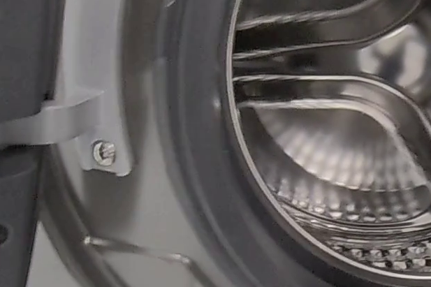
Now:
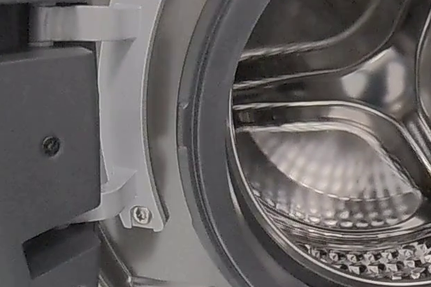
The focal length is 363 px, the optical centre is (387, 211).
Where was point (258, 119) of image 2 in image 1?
[265, 94]
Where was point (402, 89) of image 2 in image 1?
[422, 71]
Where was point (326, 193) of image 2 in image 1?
[333, 181]
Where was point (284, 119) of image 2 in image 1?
[293, 95]
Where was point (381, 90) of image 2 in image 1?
[398, 72]
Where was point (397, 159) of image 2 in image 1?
[413, 147]
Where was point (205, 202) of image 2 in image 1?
[183, 140]
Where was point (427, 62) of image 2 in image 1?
out of view
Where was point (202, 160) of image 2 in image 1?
[184, 82]
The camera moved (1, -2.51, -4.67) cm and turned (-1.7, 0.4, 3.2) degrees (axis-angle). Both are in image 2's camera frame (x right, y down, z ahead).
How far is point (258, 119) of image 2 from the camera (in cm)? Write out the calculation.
In image 1: (265, 94)
Lens distortion: too large to triangulate
Depth by eye ≈ 46.3 cm
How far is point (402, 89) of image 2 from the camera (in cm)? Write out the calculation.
In image 1: (422, 71)
Lens distortion: too large to triangulate
Depth by eye ≈ 47.8 cm
